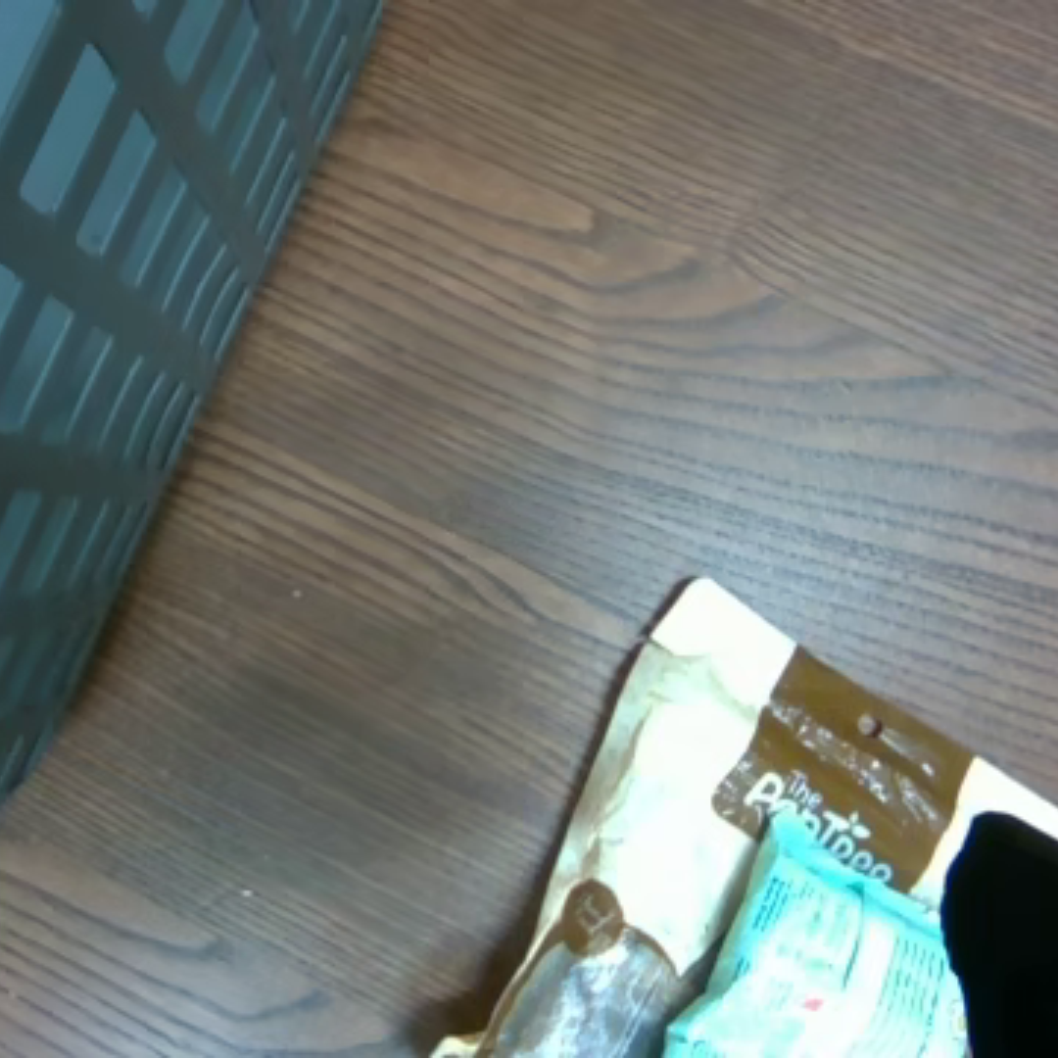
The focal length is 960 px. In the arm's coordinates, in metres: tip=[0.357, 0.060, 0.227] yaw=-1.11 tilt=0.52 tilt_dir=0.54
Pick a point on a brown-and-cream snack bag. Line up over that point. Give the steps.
Brown-and-cream snack bag: at (753, 736)
Where the gripper would land: (460, 672)
Gap right in the image ≈ 0.096 m
Gap up in the image ≈ -0.018 m
Image right, in the arm's axes = (cos(yaw), sin(yaw)) = (cos(-1.11), sin(-1.11)) = (0.445, -0.896)
Image up, in the arm's axes = (-sin(yaw), cos(yaw)) = (0.896, 0.445)
Move = gap right × image right + gap up × image up = 0.096 × (0.445, -0.896) + (-0.018) × (0.896, 0.445) = (0.027, -0.094) m
New position = tip + move = (0.357, 0.060) + (0.027, -0.094) = (0.384, -0.034) m
Distance to move = √(0.027² + (-0.094)²) = 0.098 m
Lined up before the move (within 0.02 m)? 0.098 ≥ 0.02, so no
